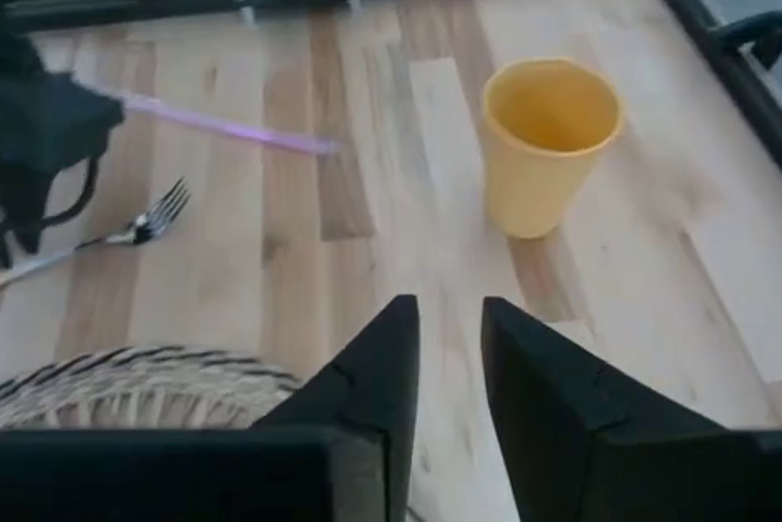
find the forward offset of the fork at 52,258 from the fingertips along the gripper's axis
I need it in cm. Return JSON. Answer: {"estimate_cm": 24.7}
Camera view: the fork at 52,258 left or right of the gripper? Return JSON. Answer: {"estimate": "left"}
